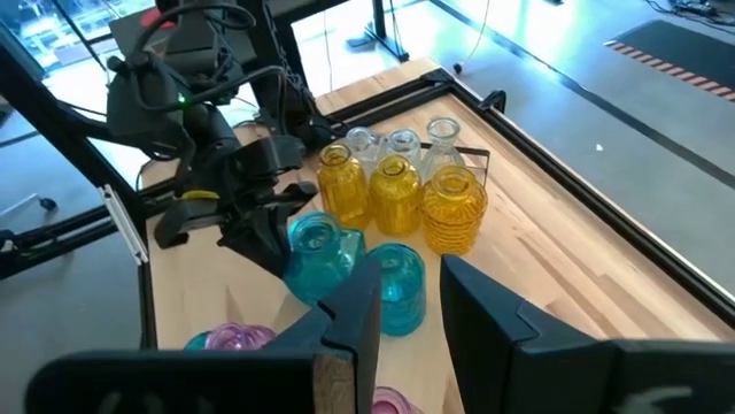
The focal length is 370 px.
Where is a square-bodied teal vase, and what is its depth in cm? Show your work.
Pixel: (327, 246)
Opposite edges: (290, 289), (339, 225)
Size in pixels = √((339 - 290)² + (289 - 225)²) = 81 px
Actual size ≈ 7.9 cm
Depth = focal length · actual size / size in pixels = 370 · 7.9 / 81 = 36.1 cm
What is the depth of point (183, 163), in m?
0.36
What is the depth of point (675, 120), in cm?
192.2
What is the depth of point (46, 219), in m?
2.02
